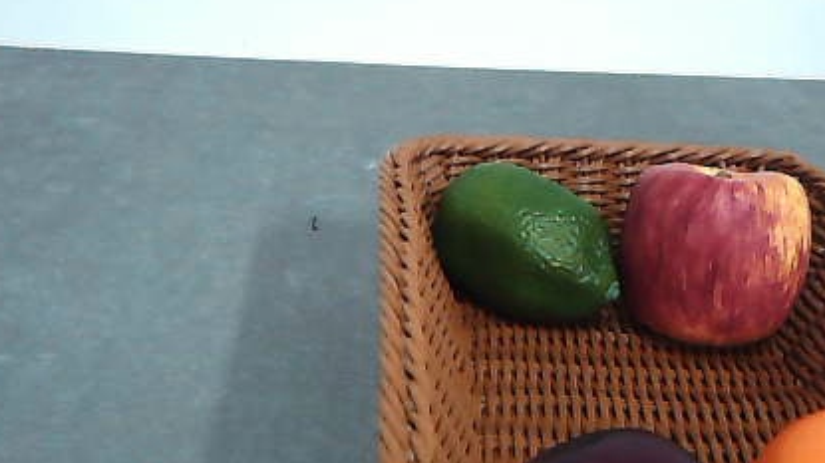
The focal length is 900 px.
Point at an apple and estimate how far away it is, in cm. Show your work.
Pixel: (714, 241)
Edges: (620, 247), (808, 264)
Size in the image = sqrt((808 - 620)^2 + (264 - 247)^2) = 189 px
True size ≈ 6.9 cm
Distance = focal length * true size / size in the image = 900 * 6.9 / 189 = 32.9 cm
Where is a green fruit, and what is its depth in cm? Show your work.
Pixel: (525, 247)
Edges: (441, 208), (620, 290)
Size in the image = sqrt((620 - 441)^2 + (290 - 208)^2) = 197 px
True size ≈ 8.0 cm
Distance = focal length * true size / size in the image = 900 * 8.0 / 197 = 36.5 cm
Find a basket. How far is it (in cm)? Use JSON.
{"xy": [480, 390], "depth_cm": 33.7}
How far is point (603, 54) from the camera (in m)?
0.715
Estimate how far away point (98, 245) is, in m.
0.443
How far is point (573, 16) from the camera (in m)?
0.698
